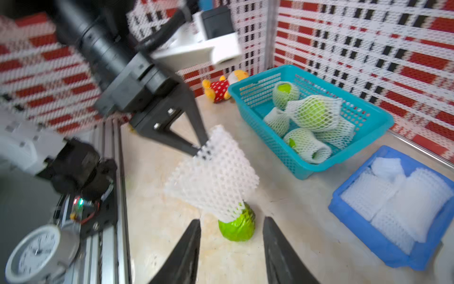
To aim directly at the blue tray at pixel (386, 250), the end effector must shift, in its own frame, down.
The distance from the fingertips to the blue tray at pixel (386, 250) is 31.9 cm.
